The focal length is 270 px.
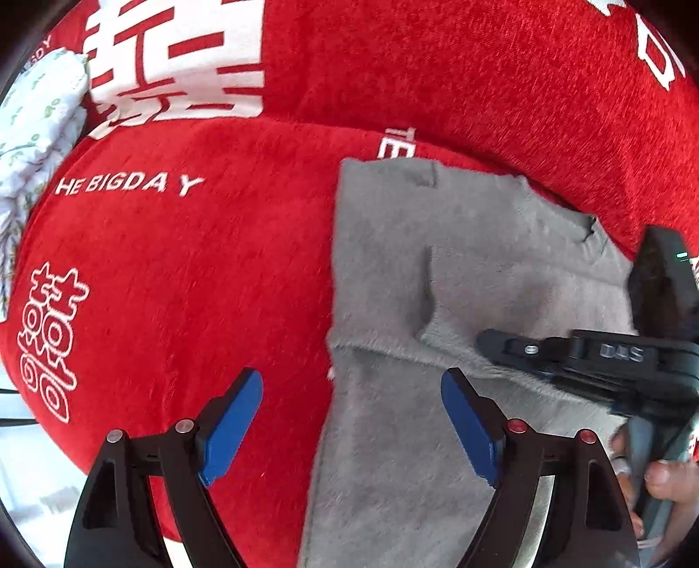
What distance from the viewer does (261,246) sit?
203 millimetres

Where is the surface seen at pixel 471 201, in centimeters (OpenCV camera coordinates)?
(10.6, -8.3, 20.8)

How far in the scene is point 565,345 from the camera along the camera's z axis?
100 mm

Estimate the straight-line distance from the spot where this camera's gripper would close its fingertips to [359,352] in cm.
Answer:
3.1

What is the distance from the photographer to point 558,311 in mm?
174

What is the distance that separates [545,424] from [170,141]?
47.3 cm

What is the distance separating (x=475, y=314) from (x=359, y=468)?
12.4 centimetres

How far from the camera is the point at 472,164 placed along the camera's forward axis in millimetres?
237

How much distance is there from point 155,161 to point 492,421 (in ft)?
1.182

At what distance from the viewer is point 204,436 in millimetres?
65

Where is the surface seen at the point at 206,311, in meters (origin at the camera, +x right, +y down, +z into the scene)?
(-0.109, 0.011, 0.183)

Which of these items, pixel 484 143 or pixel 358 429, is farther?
pixel 484 143

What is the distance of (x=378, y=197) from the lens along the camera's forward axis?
19.7cm

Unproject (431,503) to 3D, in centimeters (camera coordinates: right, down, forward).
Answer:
(5.6, 14.2, 13.7)

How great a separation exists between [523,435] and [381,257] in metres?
0.139

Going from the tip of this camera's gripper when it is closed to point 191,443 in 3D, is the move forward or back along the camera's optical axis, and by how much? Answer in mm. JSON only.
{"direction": "back", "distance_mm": 68}

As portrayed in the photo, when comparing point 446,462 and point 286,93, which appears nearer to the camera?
point 446,462

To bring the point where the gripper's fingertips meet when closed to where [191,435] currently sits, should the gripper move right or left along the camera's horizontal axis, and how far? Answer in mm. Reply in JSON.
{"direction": "left", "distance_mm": 49}

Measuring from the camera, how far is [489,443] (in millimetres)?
63

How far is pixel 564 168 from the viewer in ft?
0.623

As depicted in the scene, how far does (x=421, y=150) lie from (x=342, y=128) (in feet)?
0.276

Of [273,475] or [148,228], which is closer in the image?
[273,475]

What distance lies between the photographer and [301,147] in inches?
9.24

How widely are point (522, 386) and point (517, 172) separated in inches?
8.91

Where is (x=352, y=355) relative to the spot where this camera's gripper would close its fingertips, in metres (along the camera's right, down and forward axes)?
(0.002, 0.001, 0.030)
